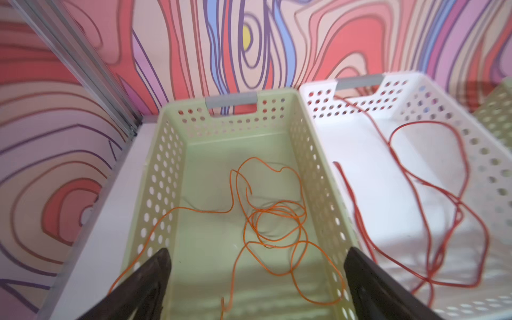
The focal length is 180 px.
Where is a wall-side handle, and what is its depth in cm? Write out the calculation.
Location: (248, 98)
Edge pixels: (205, 103), (257, 97)
Span in pixels = √((257 - 205)² + (103 - 97)²) = 52 px
Physical span ≈ 7.9 cm
Distance from the camera = focal length · physical span / span in pixels = 180 · 7.9 / 52 = 27.3 cm
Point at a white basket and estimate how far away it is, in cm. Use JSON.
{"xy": [408, 99], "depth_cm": 31.4}
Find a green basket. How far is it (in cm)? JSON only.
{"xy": [201, 144], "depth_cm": 32.9}
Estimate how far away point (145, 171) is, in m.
0.205
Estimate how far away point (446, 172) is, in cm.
26.5
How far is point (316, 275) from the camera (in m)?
0.211
